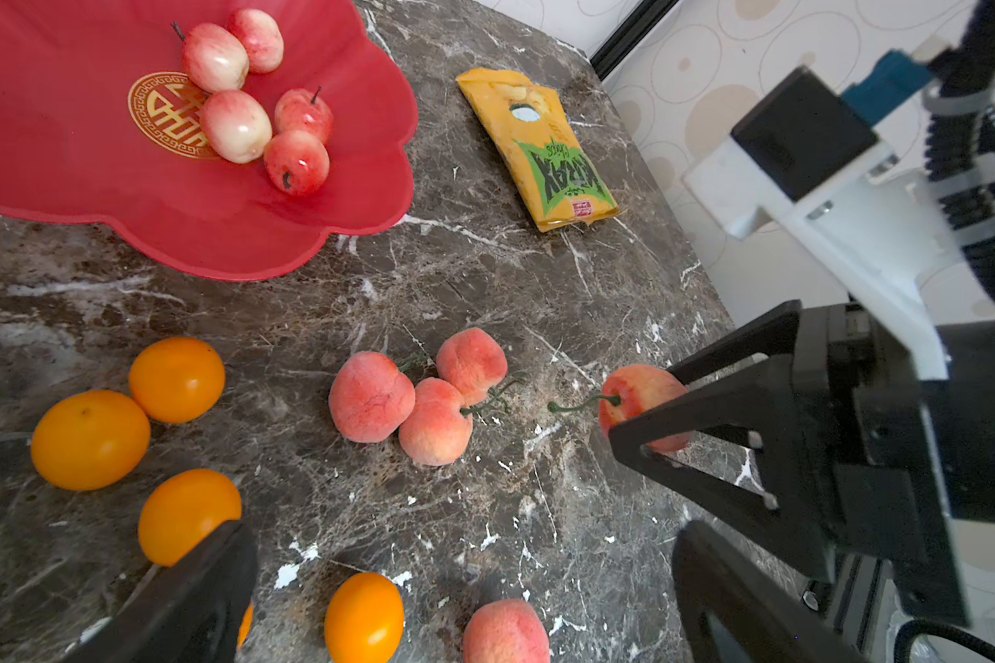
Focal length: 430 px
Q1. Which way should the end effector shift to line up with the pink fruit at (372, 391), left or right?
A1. left

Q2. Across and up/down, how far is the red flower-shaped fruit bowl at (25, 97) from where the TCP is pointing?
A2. left by 207 mm, then up by 77 mm

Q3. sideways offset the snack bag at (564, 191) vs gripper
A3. right by 105 mm

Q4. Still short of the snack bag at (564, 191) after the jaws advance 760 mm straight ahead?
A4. no

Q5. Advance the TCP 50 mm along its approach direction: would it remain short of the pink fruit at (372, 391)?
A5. yes

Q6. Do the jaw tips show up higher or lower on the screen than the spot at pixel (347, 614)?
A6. higher

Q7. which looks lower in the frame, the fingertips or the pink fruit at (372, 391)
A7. the fingertips

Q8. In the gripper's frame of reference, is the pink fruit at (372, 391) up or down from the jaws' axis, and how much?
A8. down by 41 mm

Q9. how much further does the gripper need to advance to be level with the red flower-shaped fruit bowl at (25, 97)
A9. 161 mm

